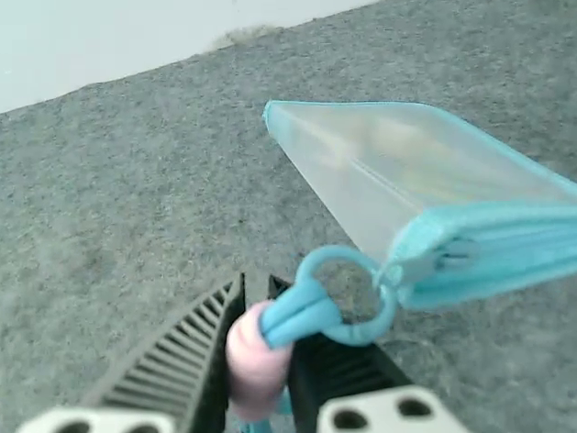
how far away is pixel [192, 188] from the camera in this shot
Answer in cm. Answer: 28.9 centimetres
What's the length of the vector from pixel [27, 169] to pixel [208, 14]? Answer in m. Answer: 0.205 metres
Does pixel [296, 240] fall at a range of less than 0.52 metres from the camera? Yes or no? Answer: yes
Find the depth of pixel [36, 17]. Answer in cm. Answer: 34.0 centimetres
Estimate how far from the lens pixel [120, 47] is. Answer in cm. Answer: 37.4 centimetres
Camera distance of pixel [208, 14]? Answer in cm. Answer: 37.6 centimetres
